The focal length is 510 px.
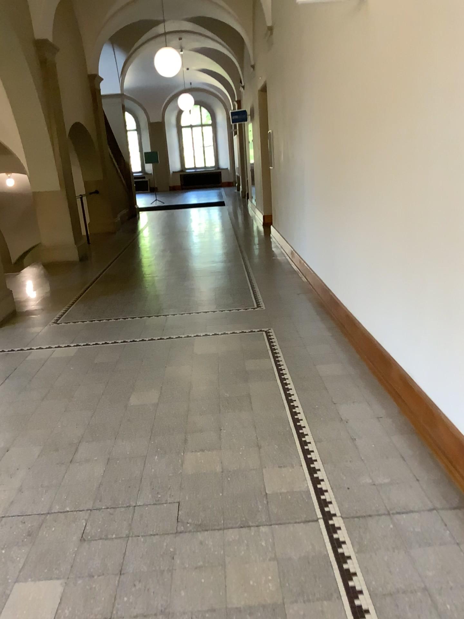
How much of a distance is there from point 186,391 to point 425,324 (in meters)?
1.59

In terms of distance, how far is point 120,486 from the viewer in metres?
2.48

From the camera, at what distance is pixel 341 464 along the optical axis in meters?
2.53

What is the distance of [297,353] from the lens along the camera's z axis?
3961 millimetres

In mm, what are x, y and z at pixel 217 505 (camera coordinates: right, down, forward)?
(-60, 905, 2297)

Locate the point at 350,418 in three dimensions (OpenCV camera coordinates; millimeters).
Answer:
(684, 661, 2943)

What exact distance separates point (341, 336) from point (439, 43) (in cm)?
250

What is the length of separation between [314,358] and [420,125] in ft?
6.21

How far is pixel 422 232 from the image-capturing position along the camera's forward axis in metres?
2.56

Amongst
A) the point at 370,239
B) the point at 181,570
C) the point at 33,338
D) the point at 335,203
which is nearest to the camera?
the point at 181,570

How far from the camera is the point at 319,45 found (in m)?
4.36

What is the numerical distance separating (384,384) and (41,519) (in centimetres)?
208

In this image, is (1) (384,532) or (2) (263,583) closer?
(2) (263,583)

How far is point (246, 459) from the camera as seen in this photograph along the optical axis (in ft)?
8.62

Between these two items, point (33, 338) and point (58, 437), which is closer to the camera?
point (58, 437)

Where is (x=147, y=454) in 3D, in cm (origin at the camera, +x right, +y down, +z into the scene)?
(-44, 81, 273)

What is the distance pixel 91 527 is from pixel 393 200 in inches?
89.5

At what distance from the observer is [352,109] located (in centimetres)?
355

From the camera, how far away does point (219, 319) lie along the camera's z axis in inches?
190

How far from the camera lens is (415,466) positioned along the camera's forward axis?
247cm

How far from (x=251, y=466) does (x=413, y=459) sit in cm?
80

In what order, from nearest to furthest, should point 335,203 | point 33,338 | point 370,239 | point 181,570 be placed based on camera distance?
point 181,570, point 370,239, point 335,203, point 33,338
